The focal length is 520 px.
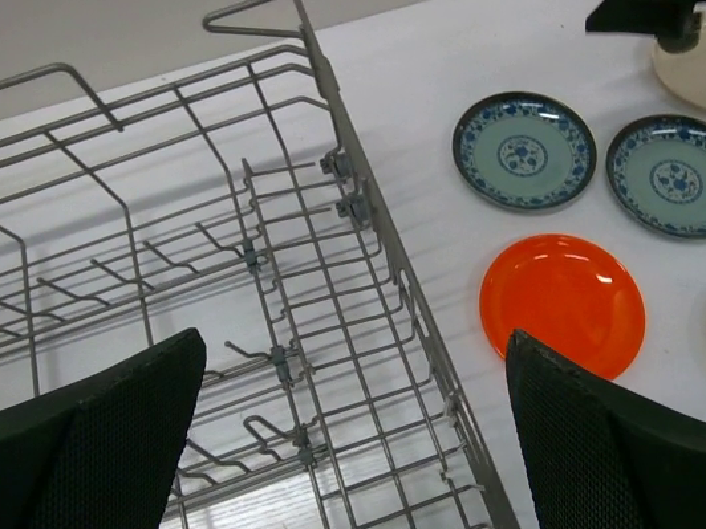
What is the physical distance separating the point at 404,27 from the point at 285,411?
1.564ft

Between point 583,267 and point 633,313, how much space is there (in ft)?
0.20

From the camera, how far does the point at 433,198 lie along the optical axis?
0.54 metres

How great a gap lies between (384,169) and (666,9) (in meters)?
0.29

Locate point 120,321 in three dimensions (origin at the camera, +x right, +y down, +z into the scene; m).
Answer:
(-0.226, 0.056, 0.512)

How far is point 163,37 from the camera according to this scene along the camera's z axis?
1.953ft

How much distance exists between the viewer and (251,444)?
17.81 inches

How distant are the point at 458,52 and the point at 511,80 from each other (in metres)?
0.07

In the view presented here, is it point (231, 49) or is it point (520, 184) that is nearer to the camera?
point (520, 184)

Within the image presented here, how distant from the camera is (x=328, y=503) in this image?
433 millimetres

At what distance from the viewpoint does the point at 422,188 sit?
1.805ft

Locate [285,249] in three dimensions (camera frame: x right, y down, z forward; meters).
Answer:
(-0.067, -0.014, 0.529)

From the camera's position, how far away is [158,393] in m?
0.12

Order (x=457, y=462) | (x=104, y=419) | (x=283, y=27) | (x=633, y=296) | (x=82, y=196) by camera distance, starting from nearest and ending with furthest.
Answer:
(x=104, y=419)
(x=457, y=462)
(x=633, y=296)
(x=82, y=196)
(x=283, y=27)

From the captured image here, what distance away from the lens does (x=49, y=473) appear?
0.259 ft

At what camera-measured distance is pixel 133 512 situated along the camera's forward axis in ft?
0.35

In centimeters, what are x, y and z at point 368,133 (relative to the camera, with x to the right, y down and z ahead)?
(1.7, -14.6, 58.4)

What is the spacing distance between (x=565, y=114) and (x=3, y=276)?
2.020 feet

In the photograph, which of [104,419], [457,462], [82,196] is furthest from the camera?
[82,196]

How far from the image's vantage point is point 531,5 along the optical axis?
25.50 inches

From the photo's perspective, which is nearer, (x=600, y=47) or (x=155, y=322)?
(x=155, y=322)

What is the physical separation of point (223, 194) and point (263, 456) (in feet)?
0.90
